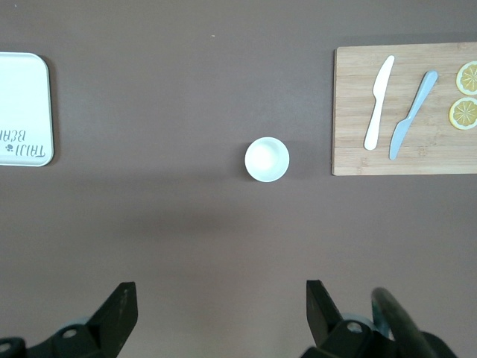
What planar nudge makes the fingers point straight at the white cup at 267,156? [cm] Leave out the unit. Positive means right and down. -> 6.7, -5.8
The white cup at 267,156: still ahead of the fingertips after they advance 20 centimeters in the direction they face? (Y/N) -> Y.
